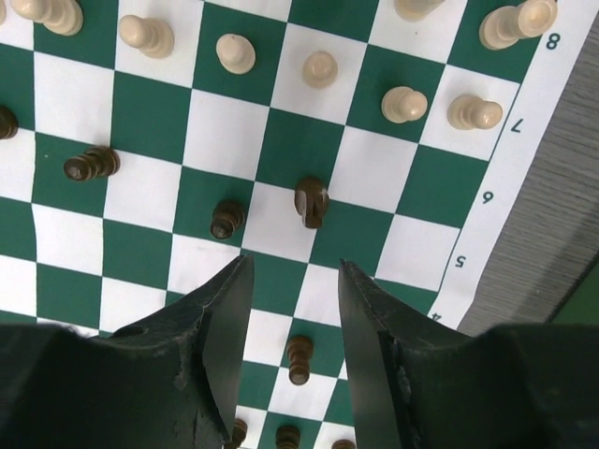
<question>From the camera, how far is the point at <355, 16>?</question>
<answer>~6.3 inches</answer>
<question>How long would a straight line from the point at <272, 301> to the point at <215, 15> be?</question>
<answer>~5.7 inches</answer>
<question>How far is the point at <213, 212> from me, looking through this camera?</question>
<answer>~7.3 inches</answer>
<question>The point at <435, 342> is how far from the camera?</question>
<answer>~2.6 inches</answer>
<question>Check: the point at <215, 15> nearer than 10 inches to camera?</question>
<answer>yep</answer>
<question>What distance is there between the point at <403, 151> and the point at <435, 342>?</question>
<answer>~5.1 inches</answer>
